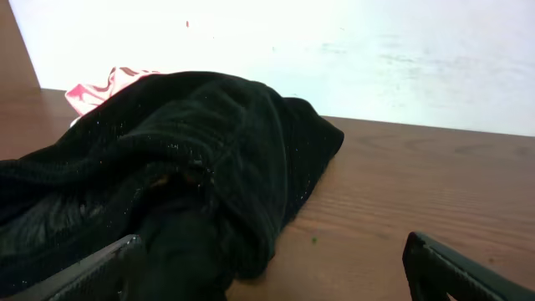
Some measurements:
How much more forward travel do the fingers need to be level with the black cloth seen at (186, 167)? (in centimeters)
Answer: 8.8
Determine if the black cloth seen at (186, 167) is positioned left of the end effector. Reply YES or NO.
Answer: YES.
